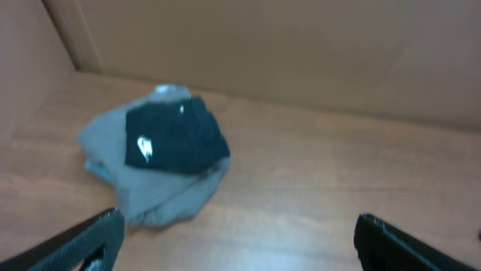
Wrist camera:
* **the black cloth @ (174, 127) depth from viewpoint:** 49.7 centimetres
* **forward reach from fingertips to the grey garment @ (162, 196):** 28.8 centimetres
* **lateral move to align with the black cloth:** left by 13.6 centimetres
* **left or right from the jaws to the grey garment @ (162, 196):** left
